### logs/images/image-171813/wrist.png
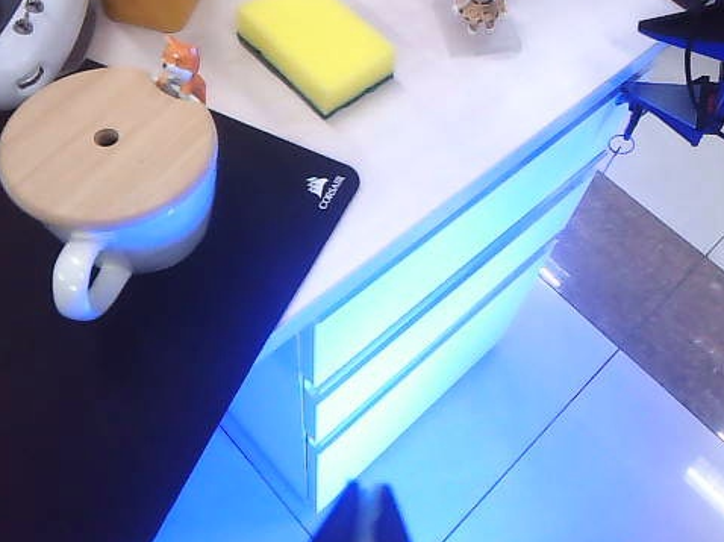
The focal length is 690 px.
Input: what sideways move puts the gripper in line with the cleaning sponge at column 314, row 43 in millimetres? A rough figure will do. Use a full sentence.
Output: The lateral offset of the cleaning sponge at column 314, row 43 from the gripper fingertips is 80 millimeters left.
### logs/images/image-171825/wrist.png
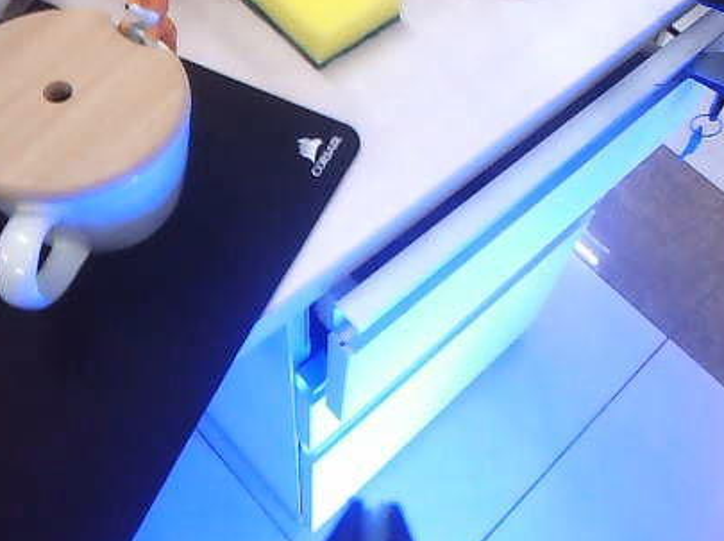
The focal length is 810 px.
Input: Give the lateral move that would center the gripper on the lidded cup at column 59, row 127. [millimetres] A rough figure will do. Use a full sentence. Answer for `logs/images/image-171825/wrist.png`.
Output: The horizontal offset in the image from the tool tip to the lidded cup at column 59, row 127 is 158 millimeters left.
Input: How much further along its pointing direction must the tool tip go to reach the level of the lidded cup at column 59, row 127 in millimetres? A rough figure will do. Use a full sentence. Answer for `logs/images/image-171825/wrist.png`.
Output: Along where the gripper points, the separation between its tips and the lidded cup at column 59, row 127 is 246 millimeters.
